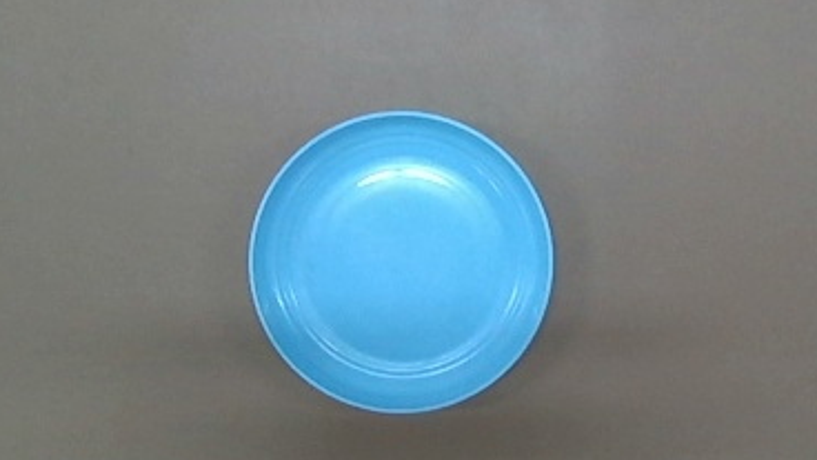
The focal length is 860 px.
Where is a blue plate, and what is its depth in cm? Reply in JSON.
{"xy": [400, 241], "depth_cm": 57.7}
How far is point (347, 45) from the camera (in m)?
0.578
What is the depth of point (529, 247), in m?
0.576
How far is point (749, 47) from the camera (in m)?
0.590
